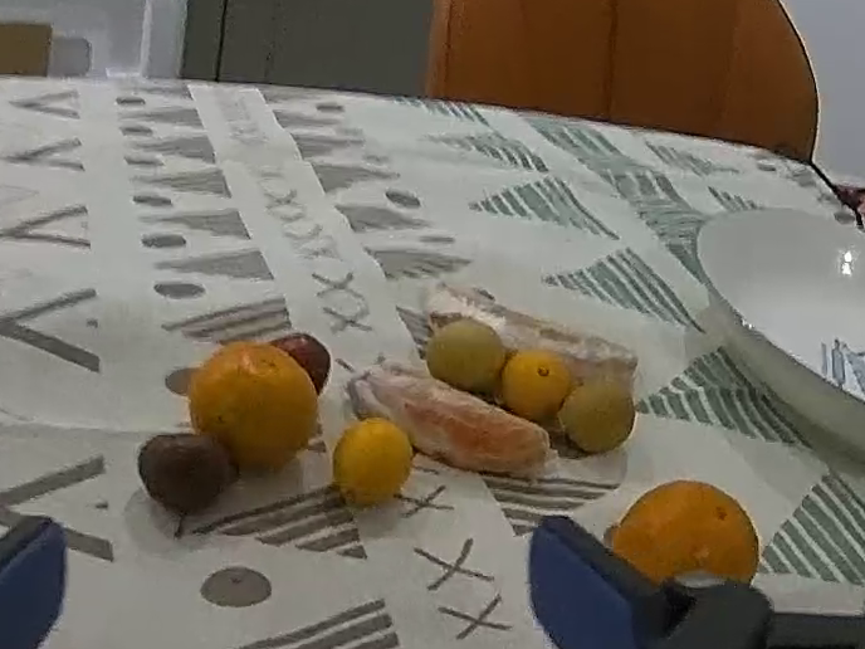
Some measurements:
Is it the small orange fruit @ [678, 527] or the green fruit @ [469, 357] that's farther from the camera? the green fruit
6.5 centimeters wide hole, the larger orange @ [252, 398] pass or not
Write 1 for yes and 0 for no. 1
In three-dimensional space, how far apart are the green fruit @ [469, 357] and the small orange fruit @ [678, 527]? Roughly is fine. 11 centimeters
